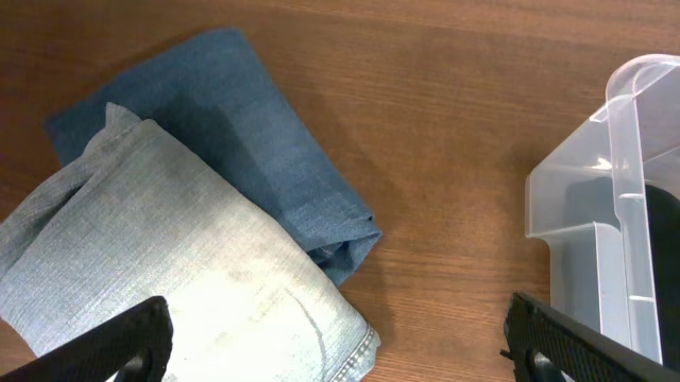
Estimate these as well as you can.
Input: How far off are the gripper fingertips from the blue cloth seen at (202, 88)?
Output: The fingertips are 255 millimetres from the blue cloth seen at (202, 88).
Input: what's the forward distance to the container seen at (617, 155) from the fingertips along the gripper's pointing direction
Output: The container seen at (617, 155) is 97 millimetres ahead.
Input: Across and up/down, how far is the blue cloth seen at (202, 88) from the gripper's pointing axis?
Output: The sideways and vertical offset from the gripper's axis to the blue cloth seen at (202, 88) is 116 millimetres left and 23 millimetres up.
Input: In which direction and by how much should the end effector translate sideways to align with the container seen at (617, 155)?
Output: It's 144 millimetres right.
